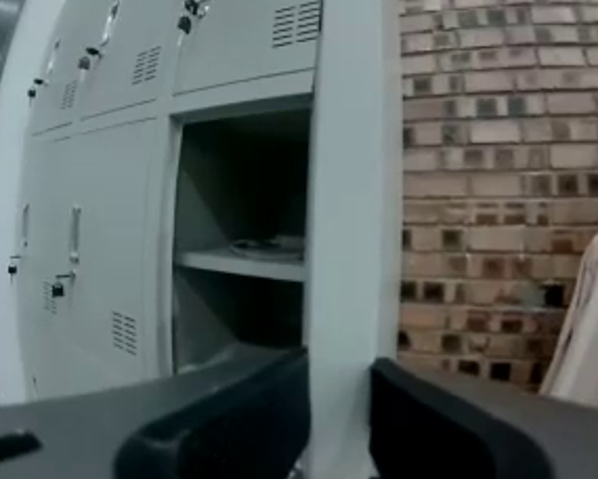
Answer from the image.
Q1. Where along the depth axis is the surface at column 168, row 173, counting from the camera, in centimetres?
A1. 44.5 centimetres.

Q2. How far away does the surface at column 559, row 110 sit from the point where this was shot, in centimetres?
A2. I'd estimate 51.3 centimetres.

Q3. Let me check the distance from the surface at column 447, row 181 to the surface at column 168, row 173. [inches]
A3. It comes to 21.7 inches.

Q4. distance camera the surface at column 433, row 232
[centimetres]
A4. 65.9 centimetres from the camera.

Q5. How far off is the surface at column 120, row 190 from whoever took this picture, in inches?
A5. Roughly 19.1 inches.

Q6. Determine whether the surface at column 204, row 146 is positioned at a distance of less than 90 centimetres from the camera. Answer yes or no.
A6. Yes.

